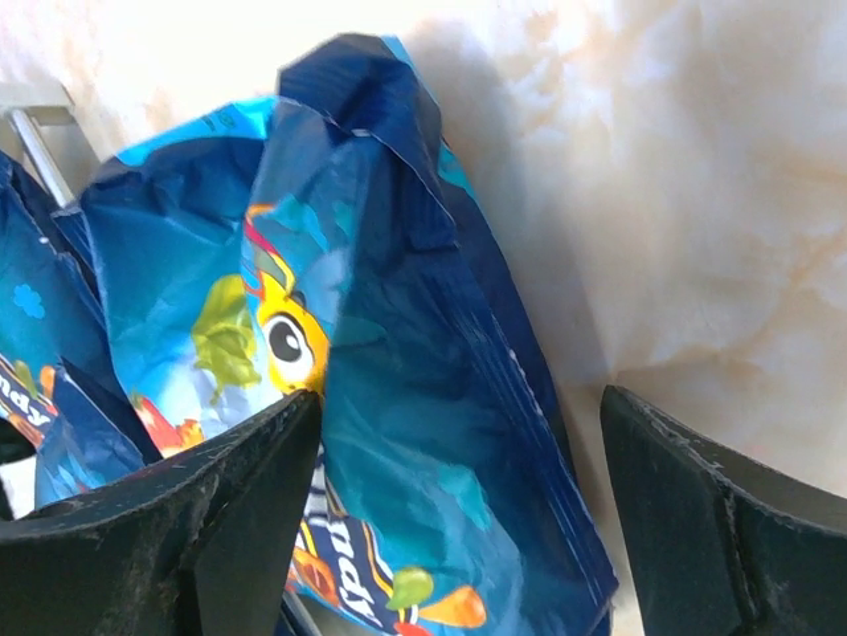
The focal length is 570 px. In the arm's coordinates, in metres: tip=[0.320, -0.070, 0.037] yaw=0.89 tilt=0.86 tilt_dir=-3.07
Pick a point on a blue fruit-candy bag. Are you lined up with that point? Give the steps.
Blue fruit-candy bag: at (11, 301)
Going straight down, the gripper lands at: (461, 400)
Error right in the picture ≈ -0.236 m
Error up in the picture ≈ -0.004 m
Picture right, in the arm's axes = (cos(yaw), sin(yaw)) = (cos(0.89), sin(0.89)) = (0.629, 0.777)
Picture up, in the arm's axes = (-sin(yaw), cos(yaw)) = (-0.777, 0.629)
Move = error right × picture right + error up × picture up = -0.236 × (0.629, 0.777) + (-0.004) × (-0.777, 0.629) = (-0.145, -0.186) m
Goal = tip + move = (0.320, -0.070) + (-0.145, -0.186) = (0.175, -0.256) m
Length of the move = √((-0.145)² + (-0.186)²) = 0.236 m
Lined up (within 0.02 m)? 0.236 ≥ 0.02, so no
